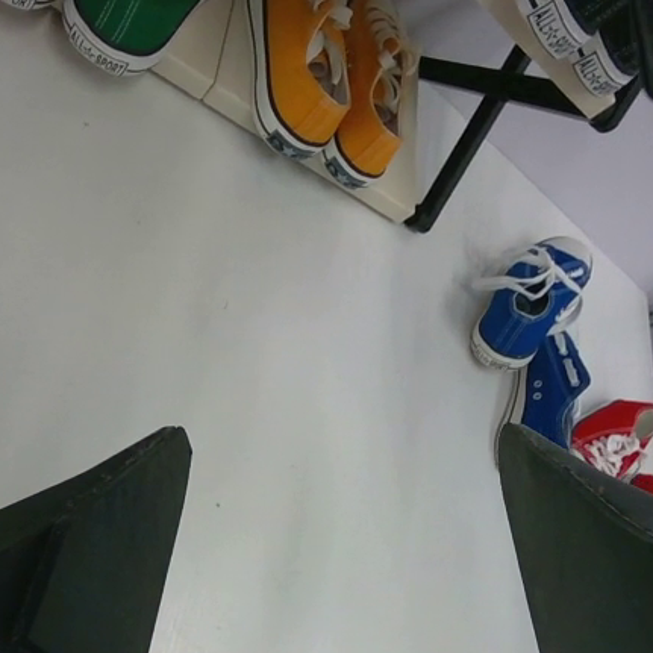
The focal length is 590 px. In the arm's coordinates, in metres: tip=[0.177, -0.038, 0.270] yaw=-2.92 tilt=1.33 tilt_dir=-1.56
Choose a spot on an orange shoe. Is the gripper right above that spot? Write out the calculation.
Orange shoe: pixel (302, 94)
Spot straight below the gripper: (51, 526)
Gap right in the image ≈ 0.101 m
Gap up in the image ≈ 0.320 m
Image right, in the arm's axes = (cos(yaw), sin(yaw)) = (cos(-2.92), sin(-2.92)) = (-0.976, -0.220)
Image up, in the arm's axes = (-sin(yaw), cos(yaw)) = (0.220, -0.976)
Move = gap right × image right + gap up × image up = 0.101 × (-0.976, -0.220) + 0.320 × (0.220, -0.976) = (-0.028, -0.335) m
New position = tip + move = (0.177, -0.038) + (-0.028, -0.335) = (0.149, -0.373) m
Length of the move = √((-0.028)² + (-0.335)²) = 0.336 m
Lined up (within 0.02 m)? 0.336 ≥ 0.02, so no
